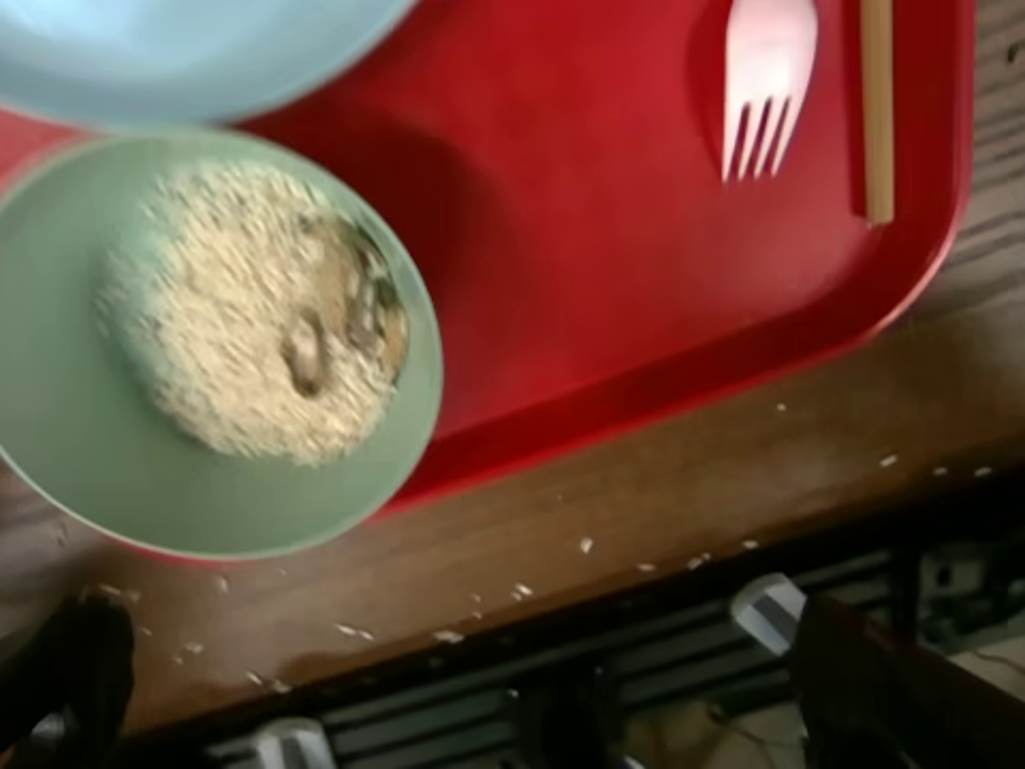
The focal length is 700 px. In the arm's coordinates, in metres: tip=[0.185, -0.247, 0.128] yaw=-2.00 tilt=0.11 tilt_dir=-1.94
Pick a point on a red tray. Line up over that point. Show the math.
Red tray: at (643, 287)
Where the gripper would land: (421, 349)
Offset right in the image ≈ 0.075 m
Offset up in the image ≈ 0.002 m
Image right, in the arm's axes = (cos(yaw), sin(yaw)) = (cos(-2.00), sin(-2.00)) = (-0.416, -0.909)
Image up, in the arm's axes = (-sin(yaw), cos(yaw)) = (0.909, -0.416)
Move = offset right × image right + offset up × image up = 0.075 × (-0.416, -0.909) + 0.002 × (0.909, -0.416) = (-0.029, -0.069) m
Goal = tip + move = (0.185, -0.247) + (-0.029, -0.069) = (0.156, -0.316) m
Distance to move = √((-0.029)² + (-0.069)²) = 0.075 m
Already lined up (within 0.02 m)? 0.075 ≥ 0.02, so no
